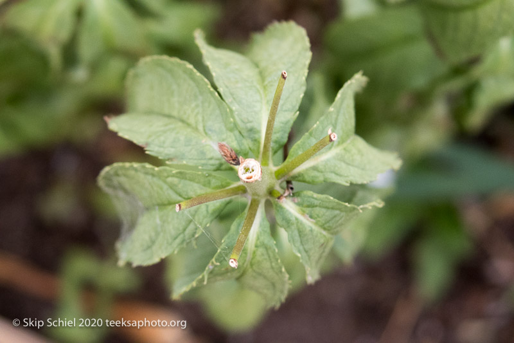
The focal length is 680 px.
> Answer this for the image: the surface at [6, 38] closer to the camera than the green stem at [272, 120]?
nope
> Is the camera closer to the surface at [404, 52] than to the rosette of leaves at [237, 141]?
nope
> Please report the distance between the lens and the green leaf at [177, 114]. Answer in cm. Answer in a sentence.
The green leaf at [177, 114] has a depth from the camera of 25.4 cm.
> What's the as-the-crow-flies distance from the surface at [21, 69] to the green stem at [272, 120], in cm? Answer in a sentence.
As the crow flies, the surface at [21, 69] to the green stem at [272, 120] is 16.7 cm.
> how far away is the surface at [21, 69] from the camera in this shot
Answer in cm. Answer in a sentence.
In camera coordinates, the surface at [21, 69] has a depth of 33.7 cm.
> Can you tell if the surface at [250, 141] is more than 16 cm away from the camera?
yep
